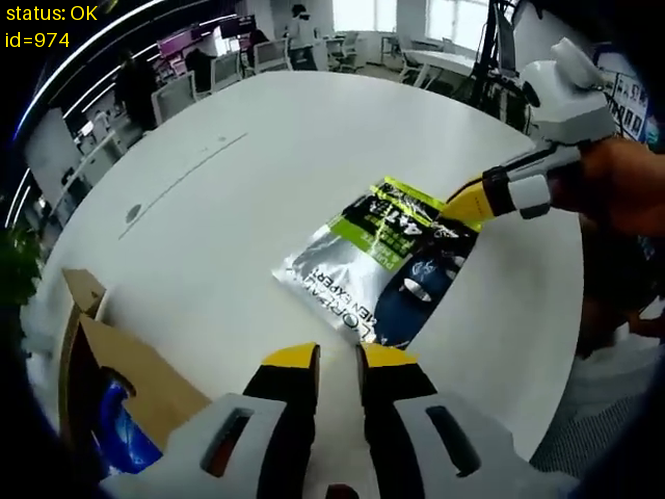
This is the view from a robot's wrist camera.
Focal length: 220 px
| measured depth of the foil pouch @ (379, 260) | 18 cm. |
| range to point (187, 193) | 25 cm. |
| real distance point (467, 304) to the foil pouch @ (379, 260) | 8 cm. |
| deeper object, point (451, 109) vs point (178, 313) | Point (451, 109). |
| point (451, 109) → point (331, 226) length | 41 cm. |
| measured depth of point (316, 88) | 45 cm. |
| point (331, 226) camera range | 20 cm. |
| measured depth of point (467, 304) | 15 cm. |
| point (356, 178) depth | 24 cm. |
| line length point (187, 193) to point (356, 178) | 23 cm. |
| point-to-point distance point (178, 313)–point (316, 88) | 55 cm. |
